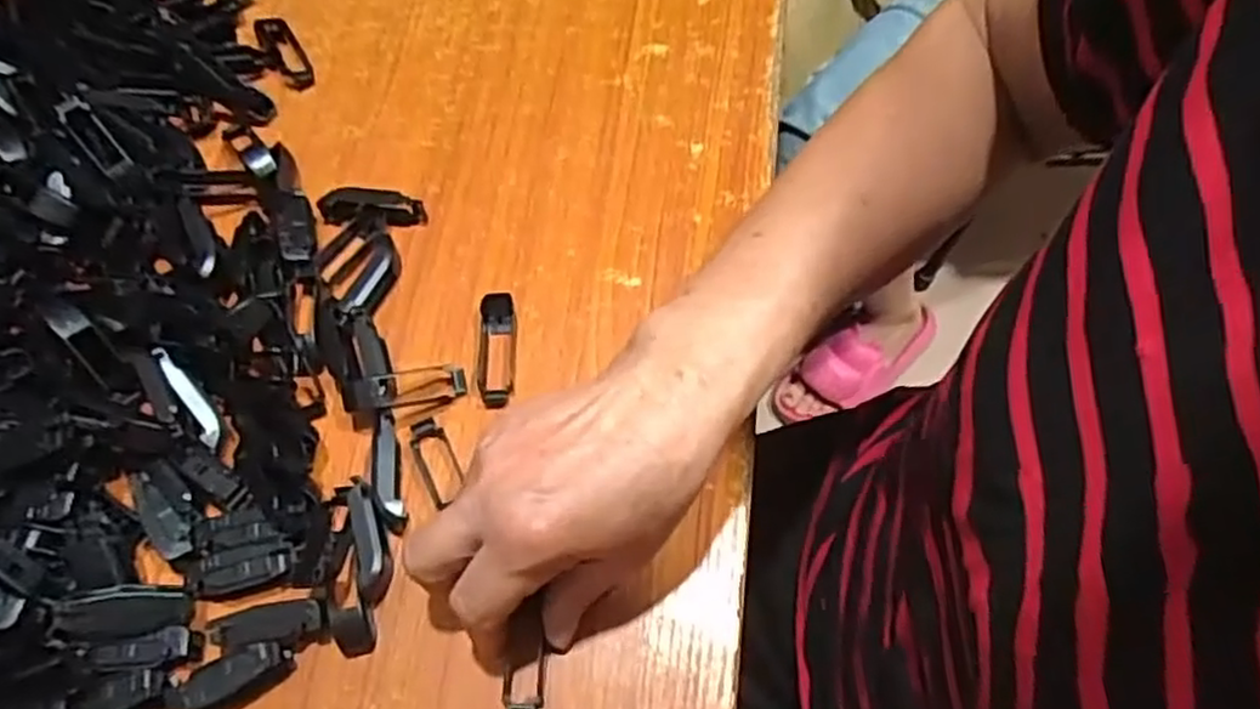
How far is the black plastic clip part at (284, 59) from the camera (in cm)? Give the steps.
Endpoints: (263, 18), (304, 91)
Physical size ≈ 4.9 cm
Size in pixels = sqrt((304 - 263)^2 + (91 - 18)^2) = 84 px
Focal length ≈ 830 px
Depth = focal length * physical size / size in pixels = 830 * 4.9 / 84 = 48.4 cm
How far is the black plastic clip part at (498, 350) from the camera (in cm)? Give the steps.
Endpoints: (498, 291), (493, 410)
Physical size ≈ 5.8 cm
Size in pixels = sqrt((498 - 493)^2 + (410 - 291)^2) = 119 px
Depth = focal length * physical size / size in pixels = 830 * 5.8 / 119 = 40.5 cm
